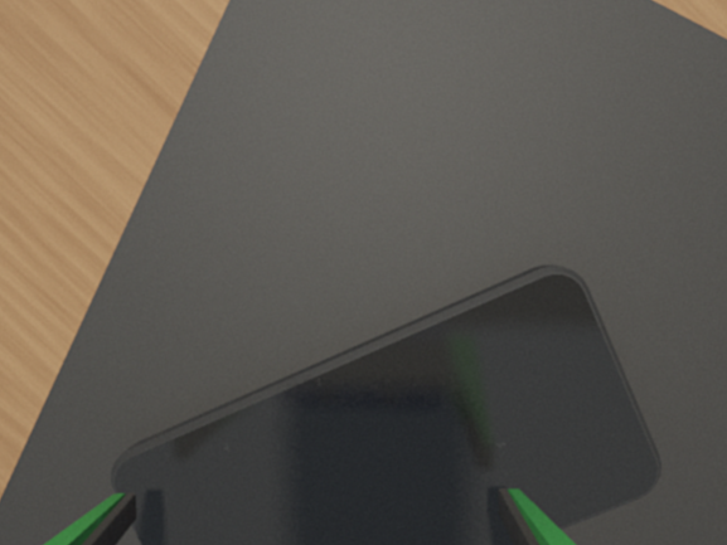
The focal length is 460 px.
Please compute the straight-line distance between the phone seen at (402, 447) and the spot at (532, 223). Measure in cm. ~7.0 cm
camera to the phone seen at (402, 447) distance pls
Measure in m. Roughly 0.122 m.
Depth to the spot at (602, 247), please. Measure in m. It's about 0.125 m away.
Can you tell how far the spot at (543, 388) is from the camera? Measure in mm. Somewhere near 120 mm.
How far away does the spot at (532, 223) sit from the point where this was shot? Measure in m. It's 0.125 m away.
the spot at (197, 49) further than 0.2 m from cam No
